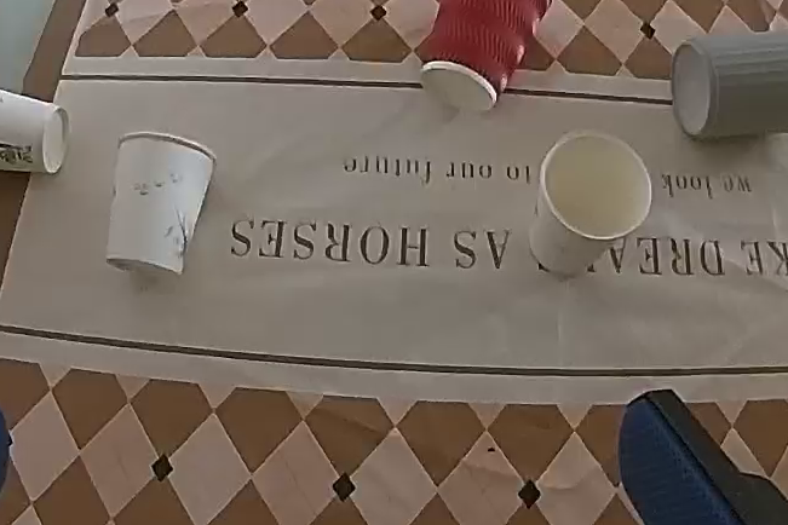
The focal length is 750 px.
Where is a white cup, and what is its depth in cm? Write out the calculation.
Position in the image: (5, 128)
Edge pixels: (0, 171), (7, 91)
Size in pixels = sqrt((7 - 0)**2 + (171 - 91)**2) = 80 px
True size ~ 6.3 cm
Depth = focal length * true size / size in pixels = 750 * 6.3 / 80 = 59.1 cm
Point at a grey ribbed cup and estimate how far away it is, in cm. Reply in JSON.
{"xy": [742, 80], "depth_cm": 49.3}
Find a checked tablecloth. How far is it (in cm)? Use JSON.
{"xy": [304, 483], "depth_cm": 46.1}
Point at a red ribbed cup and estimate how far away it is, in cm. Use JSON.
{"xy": [481, 27], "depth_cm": 54.1}
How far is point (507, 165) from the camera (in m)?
0.560
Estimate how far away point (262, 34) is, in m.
0.637
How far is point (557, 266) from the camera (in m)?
0.506
